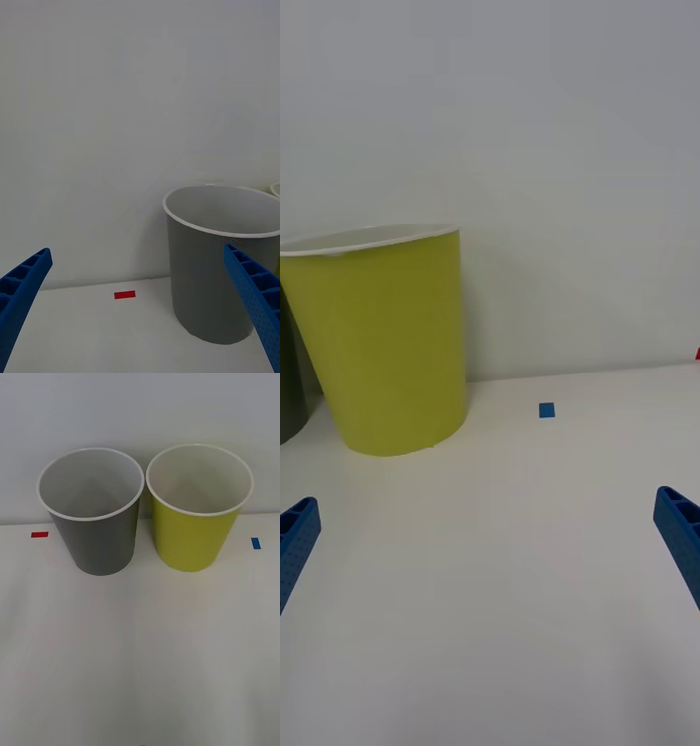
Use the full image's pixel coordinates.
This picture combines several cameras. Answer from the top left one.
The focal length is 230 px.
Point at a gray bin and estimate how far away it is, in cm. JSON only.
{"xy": [215, 280], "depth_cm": 34.0}
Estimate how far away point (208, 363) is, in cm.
36.0
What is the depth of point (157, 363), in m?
0.361
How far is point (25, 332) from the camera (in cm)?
41.6
